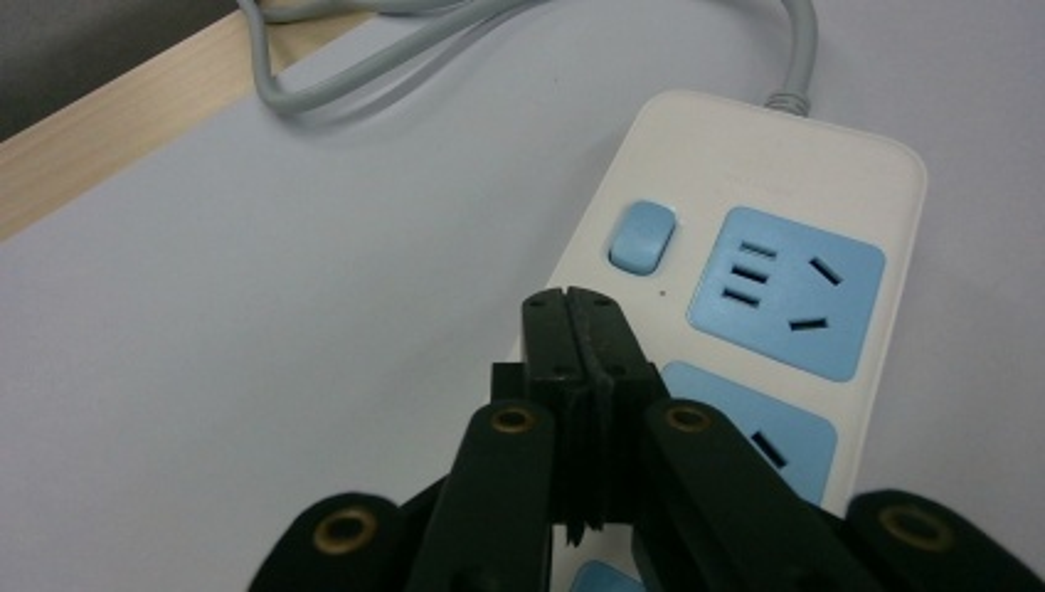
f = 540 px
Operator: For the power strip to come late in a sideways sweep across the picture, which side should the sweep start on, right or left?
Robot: left
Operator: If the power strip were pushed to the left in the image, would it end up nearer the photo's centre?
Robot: yes
